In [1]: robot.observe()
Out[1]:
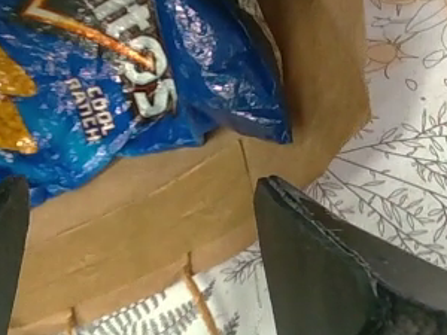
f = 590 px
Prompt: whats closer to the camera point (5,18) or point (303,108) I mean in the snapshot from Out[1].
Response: point (303,108)

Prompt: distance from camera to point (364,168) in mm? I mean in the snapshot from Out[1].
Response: 255

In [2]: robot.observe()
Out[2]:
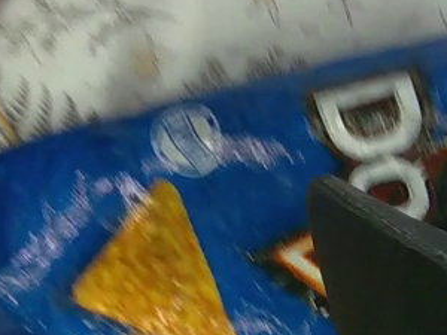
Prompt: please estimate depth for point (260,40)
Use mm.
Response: 251

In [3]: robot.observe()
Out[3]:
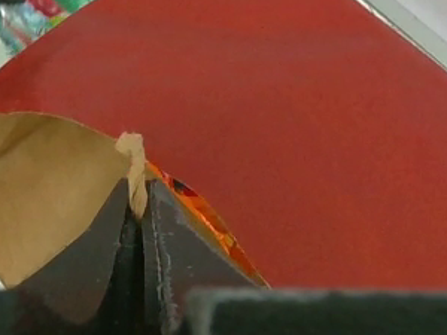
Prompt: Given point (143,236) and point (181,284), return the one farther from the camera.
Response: point (143,236)

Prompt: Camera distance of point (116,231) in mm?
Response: 103

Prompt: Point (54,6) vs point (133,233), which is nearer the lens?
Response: point (133,233)

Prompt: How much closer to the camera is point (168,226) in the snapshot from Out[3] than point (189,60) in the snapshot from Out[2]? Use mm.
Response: 150

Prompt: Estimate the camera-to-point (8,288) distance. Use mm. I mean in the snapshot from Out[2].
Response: 249

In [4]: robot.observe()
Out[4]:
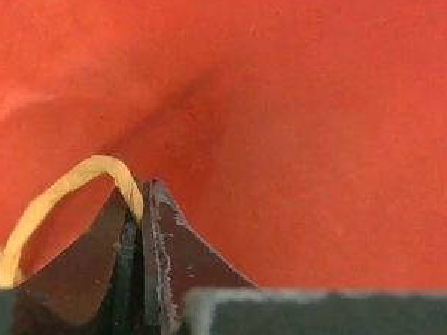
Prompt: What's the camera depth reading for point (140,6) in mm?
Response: 193

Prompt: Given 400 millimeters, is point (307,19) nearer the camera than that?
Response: Yes

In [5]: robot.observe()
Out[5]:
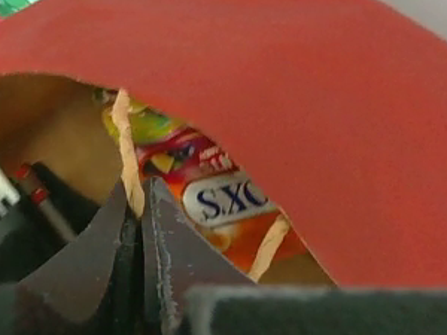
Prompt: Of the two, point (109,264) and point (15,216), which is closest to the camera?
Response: point (109,264)

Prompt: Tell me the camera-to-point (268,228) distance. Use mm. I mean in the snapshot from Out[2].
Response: 220

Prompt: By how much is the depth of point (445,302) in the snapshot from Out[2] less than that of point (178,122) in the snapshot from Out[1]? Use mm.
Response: 193

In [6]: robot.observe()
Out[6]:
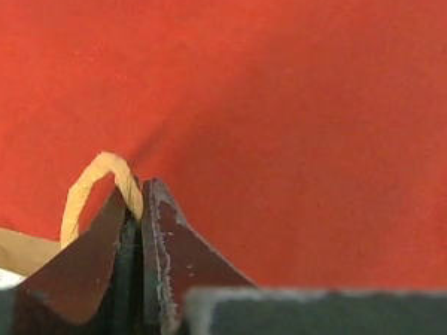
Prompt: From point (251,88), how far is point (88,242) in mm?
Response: 141

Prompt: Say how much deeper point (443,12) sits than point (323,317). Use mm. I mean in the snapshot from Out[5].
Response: 429

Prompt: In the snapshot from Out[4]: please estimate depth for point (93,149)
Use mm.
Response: 176

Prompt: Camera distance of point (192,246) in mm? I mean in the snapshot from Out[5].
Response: 98

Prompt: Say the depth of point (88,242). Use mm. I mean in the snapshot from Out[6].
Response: 98

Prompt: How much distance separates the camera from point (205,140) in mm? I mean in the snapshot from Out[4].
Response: 181

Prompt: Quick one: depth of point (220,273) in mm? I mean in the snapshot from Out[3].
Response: 88

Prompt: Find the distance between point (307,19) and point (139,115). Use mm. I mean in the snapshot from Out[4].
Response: 68

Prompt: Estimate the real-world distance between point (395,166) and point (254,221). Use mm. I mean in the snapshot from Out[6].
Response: 54

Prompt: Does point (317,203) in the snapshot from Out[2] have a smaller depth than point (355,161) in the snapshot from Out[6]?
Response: Yes

